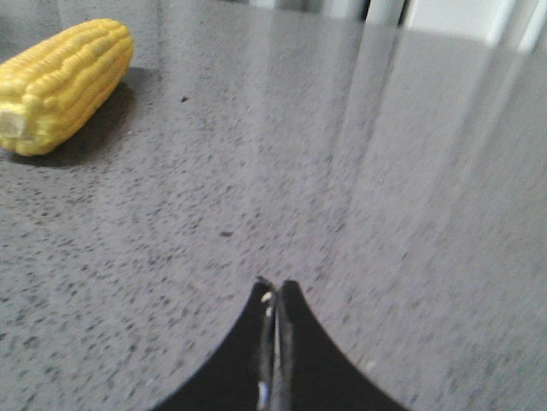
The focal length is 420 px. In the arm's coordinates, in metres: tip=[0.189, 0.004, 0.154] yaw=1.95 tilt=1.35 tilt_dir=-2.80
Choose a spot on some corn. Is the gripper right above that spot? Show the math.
Corn: pixel (54, 85)
Spot straight below the gripper: (264, 401)
Error right in the image ≈ -0.113 m
Error up in the image ≈ 0.137 m
Image right, in the arm's axes = (cos(yaw), sin(yaw)) = (cos(1.95), sin(1.95)) = (-0.370, 0.929)
Image up, in the arm's axes = (-sin(yaw), cos(yaw)) = (-0.929, -0.370)
Move = error right × image right + error up × image up = -0.113 × (-0.370, 0.929) + 0.137 × (-0.929, -0.370) = (-0.085, -0.156) m
New position = tip + move = (0.189, 0.004) + (-0.085, -0.156) = (0.104, -0.152) m
Length of the move = √((-0.085)² + (-0.156)²) = 0.178 m
Lined up (within 0.02 m)? 0.178 ≥ 0.02, so no
